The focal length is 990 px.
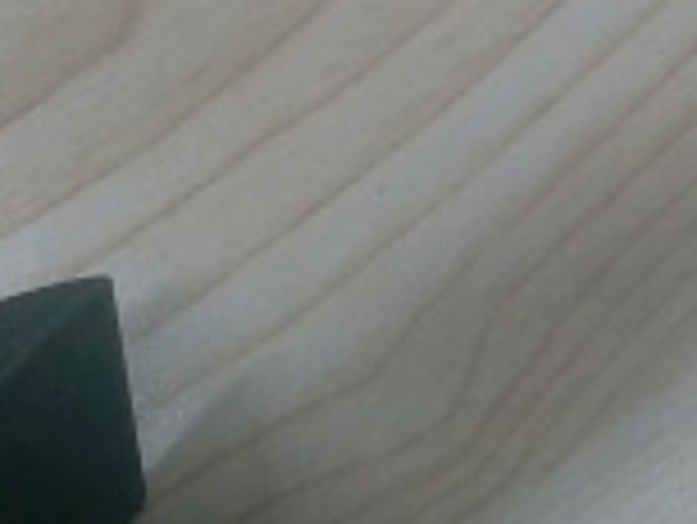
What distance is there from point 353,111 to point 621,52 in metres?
0.042

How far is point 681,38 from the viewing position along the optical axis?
0.482ft

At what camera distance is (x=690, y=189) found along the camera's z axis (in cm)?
13.7

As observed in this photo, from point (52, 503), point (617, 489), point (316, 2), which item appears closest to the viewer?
point (52, 503)

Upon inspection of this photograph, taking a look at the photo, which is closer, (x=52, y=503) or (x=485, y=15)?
(x=52, y=503)

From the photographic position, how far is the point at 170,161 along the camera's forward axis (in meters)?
0.150

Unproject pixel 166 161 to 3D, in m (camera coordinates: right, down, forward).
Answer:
(-0.025, -0.014, 0.150)

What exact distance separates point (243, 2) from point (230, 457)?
0.070 meters

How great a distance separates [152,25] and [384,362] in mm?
64

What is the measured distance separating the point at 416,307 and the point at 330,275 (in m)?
0.013

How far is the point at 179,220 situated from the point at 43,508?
72 millimetres

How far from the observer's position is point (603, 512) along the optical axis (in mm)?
125

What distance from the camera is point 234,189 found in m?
0.147

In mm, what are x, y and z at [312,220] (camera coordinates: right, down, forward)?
(-5, -6, 144)

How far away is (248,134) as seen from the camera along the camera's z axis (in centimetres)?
15.0

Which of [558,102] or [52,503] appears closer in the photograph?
[52,503]

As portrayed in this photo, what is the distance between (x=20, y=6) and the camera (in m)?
0.164

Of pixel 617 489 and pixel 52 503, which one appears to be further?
pixel 617 489

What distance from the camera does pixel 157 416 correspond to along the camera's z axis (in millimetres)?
141

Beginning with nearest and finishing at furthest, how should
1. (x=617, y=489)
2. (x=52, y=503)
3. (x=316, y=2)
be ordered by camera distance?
1. (x=52, y=503)
2. (x=617, y=489)
3. (x=316, y=2)

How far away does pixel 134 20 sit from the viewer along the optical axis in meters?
0.161

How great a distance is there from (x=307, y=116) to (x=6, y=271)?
0.156ft

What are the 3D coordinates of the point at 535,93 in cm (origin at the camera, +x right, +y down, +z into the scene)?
(2.8, -2.5, 14.6)
